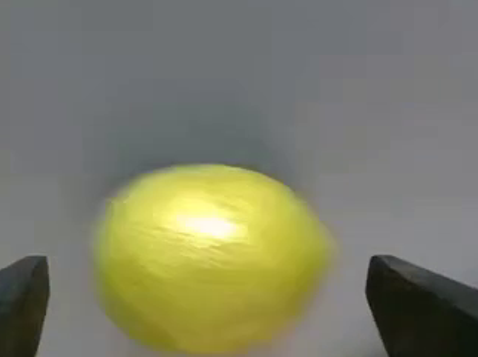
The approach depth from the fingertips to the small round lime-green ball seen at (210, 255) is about 0.6 centimeters.
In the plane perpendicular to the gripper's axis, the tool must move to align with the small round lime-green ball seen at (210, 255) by 0.3 centimeters left and 0.5 centimeters up.
